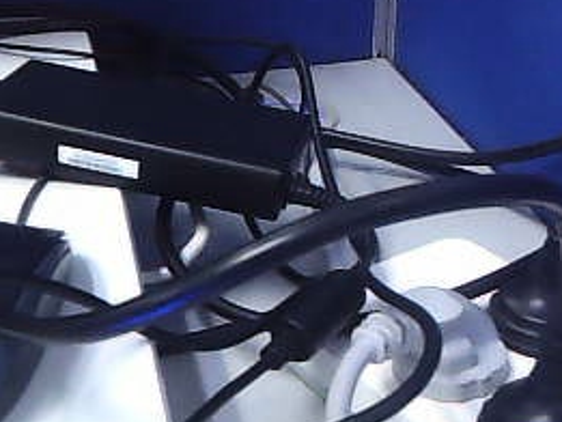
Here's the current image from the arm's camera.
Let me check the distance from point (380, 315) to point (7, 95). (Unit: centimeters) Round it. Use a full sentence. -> Measured point to point, point (380, 315) and point (7, 95) are 19 cm apart.
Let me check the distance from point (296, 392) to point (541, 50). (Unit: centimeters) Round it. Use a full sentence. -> Measured point to point, point (296, 392) and point (541, 50) are 21 cm apart.
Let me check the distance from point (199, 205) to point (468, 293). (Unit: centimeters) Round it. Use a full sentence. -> Measured point to point, point (199, 205) and point (468, 293) are 12 cm apart.
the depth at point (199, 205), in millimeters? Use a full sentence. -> Along the camera's viewing axis, point (199, 205) is 408 mm out.
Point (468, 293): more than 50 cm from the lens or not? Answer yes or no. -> no
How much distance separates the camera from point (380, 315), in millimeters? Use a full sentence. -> From the viewpoint of this photo, point (380, 315) is 304 mm away.
